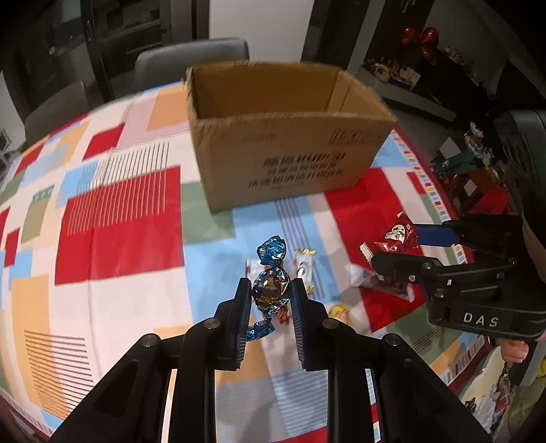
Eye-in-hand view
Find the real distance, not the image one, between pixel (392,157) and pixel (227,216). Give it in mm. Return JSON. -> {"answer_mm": 378}
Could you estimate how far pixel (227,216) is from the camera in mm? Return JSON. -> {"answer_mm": 283}
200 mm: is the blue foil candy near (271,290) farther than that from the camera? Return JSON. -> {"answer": false}
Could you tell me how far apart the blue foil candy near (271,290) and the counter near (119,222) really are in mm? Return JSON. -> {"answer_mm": 276}
